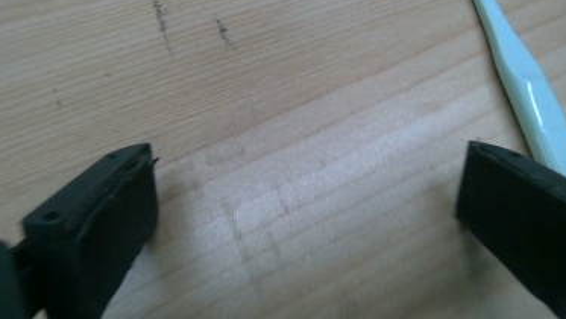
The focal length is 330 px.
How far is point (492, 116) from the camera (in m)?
0.108
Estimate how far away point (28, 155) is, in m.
0.107
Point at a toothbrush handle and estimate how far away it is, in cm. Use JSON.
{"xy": [534, 99], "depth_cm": 10.3}
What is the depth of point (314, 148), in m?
0.105
